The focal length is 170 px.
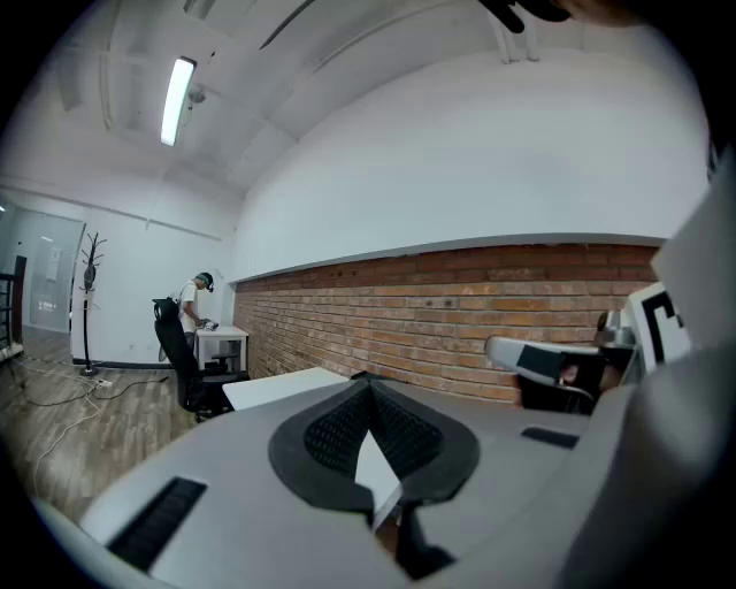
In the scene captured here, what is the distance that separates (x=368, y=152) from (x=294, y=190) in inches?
32.65

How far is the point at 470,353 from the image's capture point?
2.073ft

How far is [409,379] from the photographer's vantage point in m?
0.761

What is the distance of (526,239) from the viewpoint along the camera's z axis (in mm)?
495

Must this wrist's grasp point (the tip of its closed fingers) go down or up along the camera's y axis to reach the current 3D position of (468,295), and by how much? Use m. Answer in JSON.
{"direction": "up", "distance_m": 0.049}

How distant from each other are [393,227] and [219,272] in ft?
9.909

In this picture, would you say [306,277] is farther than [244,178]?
No

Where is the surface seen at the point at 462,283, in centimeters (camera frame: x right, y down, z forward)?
(40.8, -4.5, 69.0)

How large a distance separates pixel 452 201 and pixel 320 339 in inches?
42.95

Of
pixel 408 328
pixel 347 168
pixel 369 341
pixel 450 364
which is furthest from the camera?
pixel 347 168

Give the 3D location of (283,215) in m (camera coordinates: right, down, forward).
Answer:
(-0.781, -0.729, 1.443)

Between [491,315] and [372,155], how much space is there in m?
1.096

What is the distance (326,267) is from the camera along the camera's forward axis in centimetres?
119.7

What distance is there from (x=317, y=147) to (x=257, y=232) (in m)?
1.178

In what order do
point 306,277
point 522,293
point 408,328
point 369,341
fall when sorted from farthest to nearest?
point 306,277 > point 369,341 > point 408,328 > point 522,293

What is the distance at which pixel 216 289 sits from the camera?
2.318 meters

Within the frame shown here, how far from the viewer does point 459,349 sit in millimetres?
661

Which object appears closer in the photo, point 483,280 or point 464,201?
point 464,201

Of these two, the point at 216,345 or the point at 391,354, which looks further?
the point at 216,345

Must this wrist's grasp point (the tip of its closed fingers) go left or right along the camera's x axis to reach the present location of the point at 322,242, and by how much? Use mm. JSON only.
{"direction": "left", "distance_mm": 287}

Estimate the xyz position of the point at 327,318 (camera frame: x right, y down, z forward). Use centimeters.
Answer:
(-26.8, 15.9, 112.5)

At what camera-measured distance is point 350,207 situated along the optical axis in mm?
937

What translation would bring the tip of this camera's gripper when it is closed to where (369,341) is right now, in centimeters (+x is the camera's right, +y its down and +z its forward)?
(0.3, 20.1, 80.7)

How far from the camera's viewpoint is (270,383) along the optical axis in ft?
2.480

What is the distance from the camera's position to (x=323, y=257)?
1.007 meters

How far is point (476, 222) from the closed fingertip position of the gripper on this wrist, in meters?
0.677

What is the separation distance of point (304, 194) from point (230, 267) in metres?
2.077
